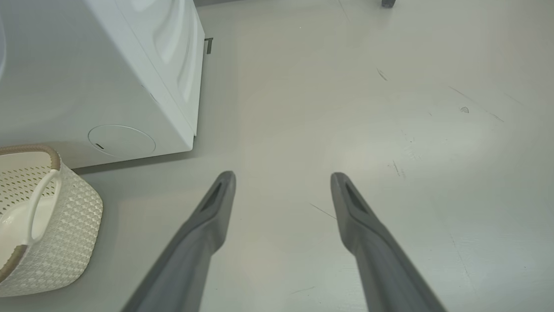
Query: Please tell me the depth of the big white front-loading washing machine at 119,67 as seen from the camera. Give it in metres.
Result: 0.30 metres.
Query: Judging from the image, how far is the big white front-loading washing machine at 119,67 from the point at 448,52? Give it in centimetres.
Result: It's about 72 centimetres.
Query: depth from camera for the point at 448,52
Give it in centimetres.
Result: The point at 448,52 sits about 61 centimetres away.
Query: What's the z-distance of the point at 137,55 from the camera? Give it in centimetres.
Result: The depth is 32 centimetres.
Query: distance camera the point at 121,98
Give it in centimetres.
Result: Its depth is about 34 centimetres.
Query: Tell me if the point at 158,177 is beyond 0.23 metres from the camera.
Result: yes
